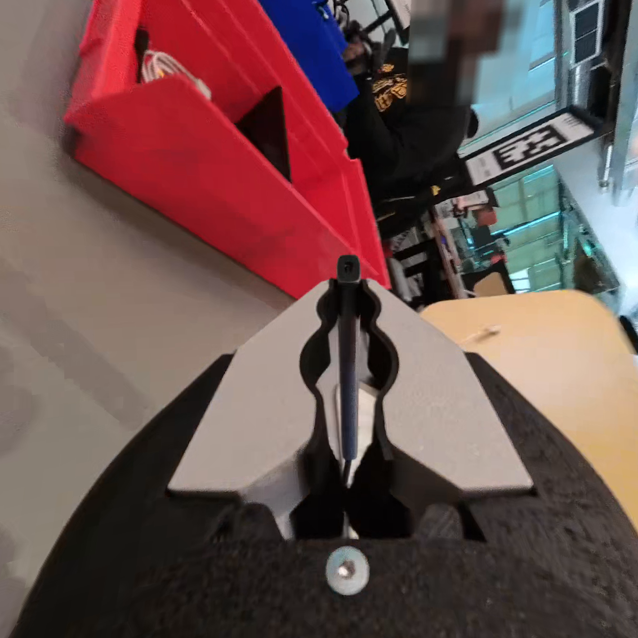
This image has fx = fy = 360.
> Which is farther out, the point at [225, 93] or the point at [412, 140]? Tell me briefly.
The point at [412, 140] is further.
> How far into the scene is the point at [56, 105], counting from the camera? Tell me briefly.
0.249m or so.
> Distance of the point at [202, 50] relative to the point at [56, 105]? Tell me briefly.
My estimate is 0.175m.
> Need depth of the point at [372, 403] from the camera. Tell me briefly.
Maybe 0.507m.
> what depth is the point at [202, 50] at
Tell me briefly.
I'd say 0.362m.
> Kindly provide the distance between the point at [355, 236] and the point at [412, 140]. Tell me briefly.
My estimate is 0.885m.
